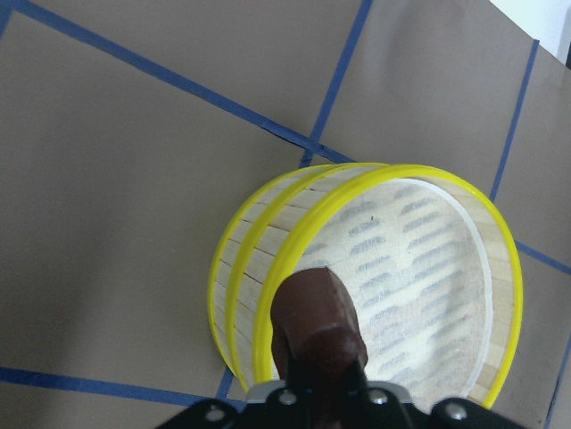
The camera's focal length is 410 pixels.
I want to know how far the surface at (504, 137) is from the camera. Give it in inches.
19.2 inches
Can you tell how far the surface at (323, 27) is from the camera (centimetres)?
37.4 centimetres
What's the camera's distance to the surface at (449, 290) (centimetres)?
34.6 centimetres
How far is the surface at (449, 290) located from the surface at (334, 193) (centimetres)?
15.7 centimetres
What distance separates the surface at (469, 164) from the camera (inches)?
18.4 inches
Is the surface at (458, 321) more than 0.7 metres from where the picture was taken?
No
